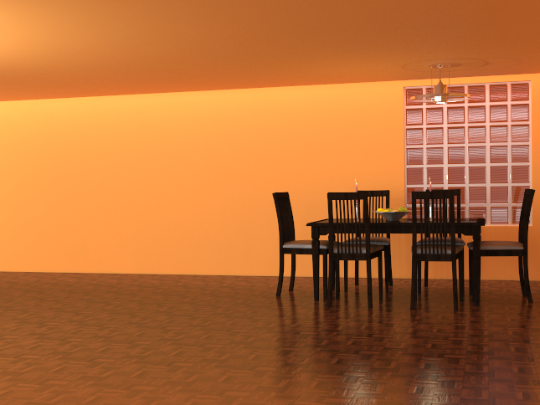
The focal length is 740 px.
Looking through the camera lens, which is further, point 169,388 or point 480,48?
point 480,48

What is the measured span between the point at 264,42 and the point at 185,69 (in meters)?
1.17

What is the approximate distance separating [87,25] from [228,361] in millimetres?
1897

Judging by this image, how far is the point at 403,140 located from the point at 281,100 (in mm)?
1199

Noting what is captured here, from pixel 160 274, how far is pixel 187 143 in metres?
1.31

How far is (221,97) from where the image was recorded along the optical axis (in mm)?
7087

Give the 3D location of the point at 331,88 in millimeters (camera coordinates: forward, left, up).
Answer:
(6779, -567, 1045)

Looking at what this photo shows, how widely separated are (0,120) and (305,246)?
3.94 m

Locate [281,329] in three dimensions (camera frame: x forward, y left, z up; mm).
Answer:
(4405, -70, -753)

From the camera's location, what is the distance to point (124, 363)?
3.63 meters

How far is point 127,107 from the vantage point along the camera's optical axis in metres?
7.37

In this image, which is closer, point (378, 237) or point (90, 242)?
point (378, 237)

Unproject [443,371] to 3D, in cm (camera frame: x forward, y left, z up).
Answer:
(333, -78, -77)

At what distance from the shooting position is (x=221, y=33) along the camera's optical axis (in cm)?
419

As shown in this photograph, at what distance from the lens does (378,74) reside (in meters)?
5.80

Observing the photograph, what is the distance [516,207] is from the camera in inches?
251

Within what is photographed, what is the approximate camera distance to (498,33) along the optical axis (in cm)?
426

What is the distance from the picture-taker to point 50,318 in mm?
4938

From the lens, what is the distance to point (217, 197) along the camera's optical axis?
713 cm

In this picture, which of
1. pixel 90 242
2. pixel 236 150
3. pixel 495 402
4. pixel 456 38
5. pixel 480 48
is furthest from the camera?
pixel 90 242

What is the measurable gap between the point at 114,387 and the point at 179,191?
415 cm

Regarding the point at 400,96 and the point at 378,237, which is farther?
the point at 400,96

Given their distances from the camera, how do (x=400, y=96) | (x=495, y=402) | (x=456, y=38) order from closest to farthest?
(x=495, y=402) → (x=456, y=38) → (x=400, y=96)
